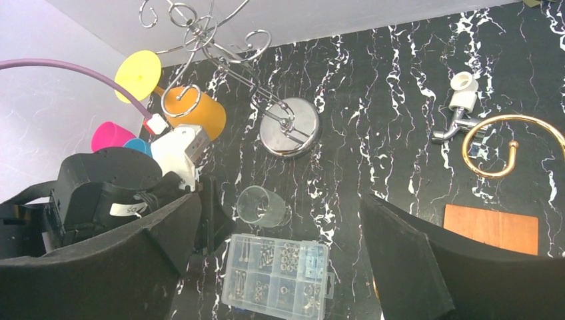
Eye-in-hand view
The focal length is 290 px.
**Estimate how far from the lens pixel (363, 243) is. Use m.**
0.525m

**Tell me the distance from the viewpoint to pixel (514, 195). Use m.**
0.453m

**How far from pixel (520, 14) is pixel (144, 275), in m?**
0.722m

